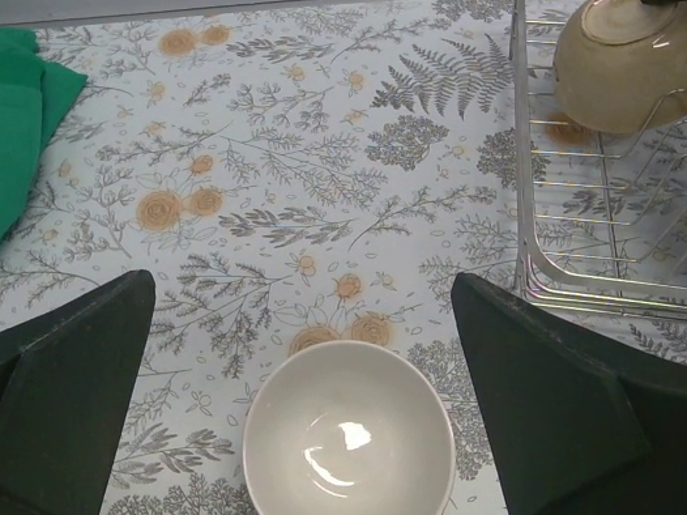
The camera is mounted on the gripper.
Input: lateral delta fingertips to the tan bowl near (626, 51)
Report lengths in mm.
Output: right by 215 mm
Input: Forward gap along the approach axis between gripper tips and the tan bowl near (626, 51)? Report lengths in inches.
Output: roughly 8.9 in
